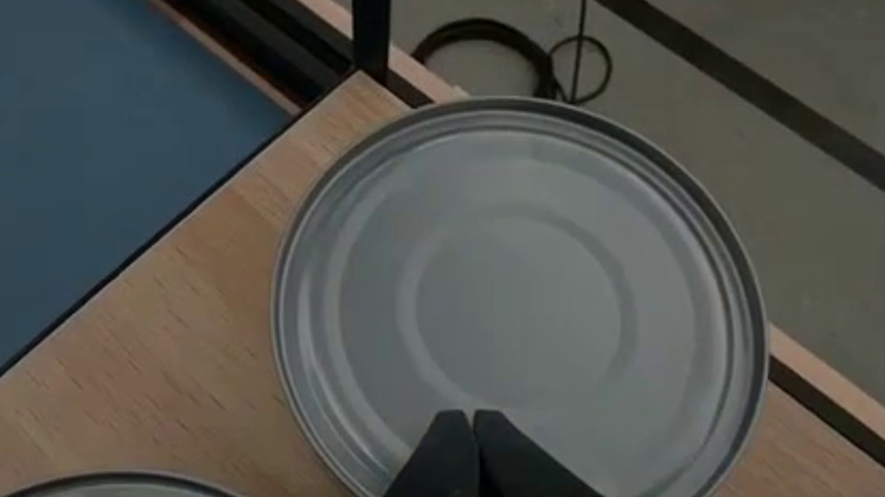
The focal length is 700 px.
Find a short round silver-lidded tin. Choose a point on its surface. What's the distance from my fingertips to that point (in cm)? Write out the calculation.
Where the fingertips would meet: pixel (467, 446), depth ≈ 10.9 cm
Short round silver-lidded tin: pixel (517, 280), depth ≈ 12.1 cm
Ahead = object depth - fingertip depth = 12.1 - 10.9 = 1.2 cm
Right of the fingertips ≈ 1.0 cm
Down from the fingertips ≈ -2.7 cm
Straight-line distance = sqrt(ahead^2 + right^2 + down^2) = sqrt(1.2^2 + 1.0^2 + (-2.7)^2) = 3.1 cm
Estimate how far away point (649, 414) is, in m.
0.116
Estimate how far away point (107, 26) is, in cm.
22.8
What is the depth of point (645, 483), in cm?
11.4
